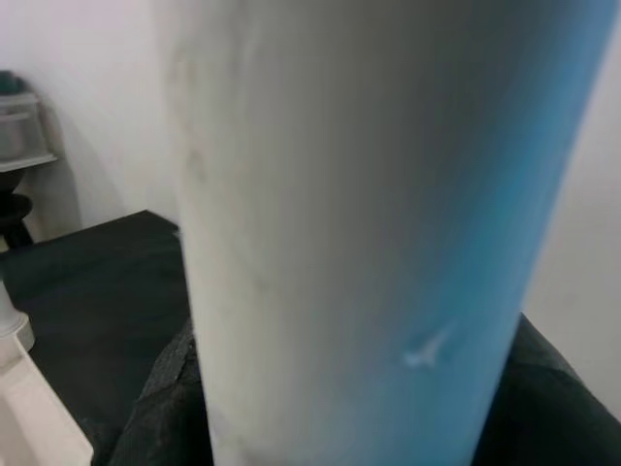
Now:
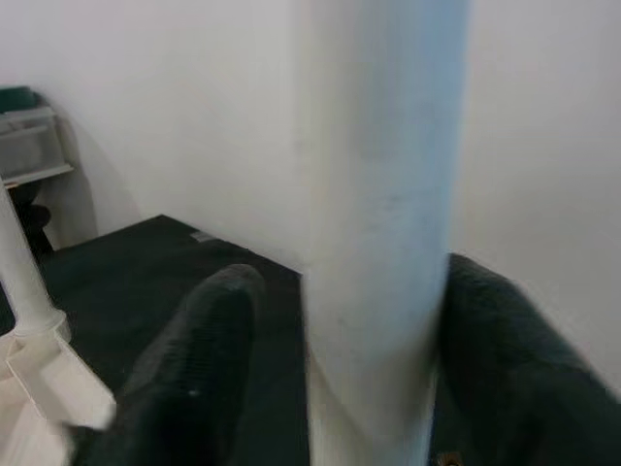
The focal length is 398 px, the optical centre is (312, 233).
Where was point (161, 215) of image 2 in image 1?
[145, 210]
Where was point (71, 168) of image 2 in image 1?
[55, 158]
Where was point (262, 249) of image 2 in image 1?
hidden
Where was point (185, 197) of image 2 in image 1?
[170, 194]
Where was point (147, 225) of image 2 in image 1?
[130, 221]
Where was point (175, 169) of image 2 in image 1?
[160, 165]
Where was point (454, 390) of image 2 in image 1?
on the gripper
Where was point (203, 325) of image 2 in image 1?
on the gripper
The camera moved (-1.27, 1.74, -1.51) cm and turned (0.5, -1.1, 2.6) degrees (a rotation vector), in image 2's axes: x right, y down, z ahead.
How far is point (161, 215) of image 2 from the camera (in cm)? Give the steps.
In image 1: (145, 210)
Lens distortion: small
With the camera's turn undone = (145, 210) rotated by (-0.5, 1.1, -2.6) degrees = (153, 221)
Shift in x = 153 - 161 = -8 px, too small to triangulate
Estimated depth ≈ 92.5 cm
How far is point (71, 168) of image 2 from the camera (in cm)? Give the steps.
In image 1: (55, 158)
Lens distortion: small
With the camera's turn undone = (55, 158) rotated by (-0.5, 1.1, -2.6) degrees = (63, 174)
Shift in x = 63 - 71 = -8 px, too small to triangulate
Estimated depth ≈ 104.9 cm
